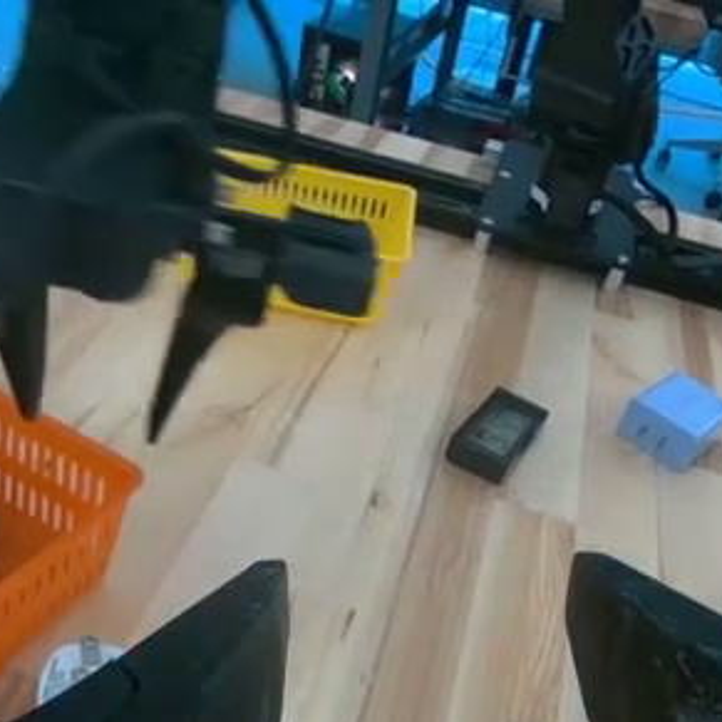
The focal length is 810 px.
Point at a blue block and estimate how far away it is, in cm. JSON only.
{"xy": [676, 418], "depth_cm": 45.7}
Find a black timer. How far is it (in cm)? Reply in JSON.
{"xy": [494, 435], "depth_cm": 43.7}
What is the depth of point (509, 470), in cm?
43.5
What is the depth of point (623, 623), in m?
0.088
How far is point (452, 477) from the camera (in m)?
0.428
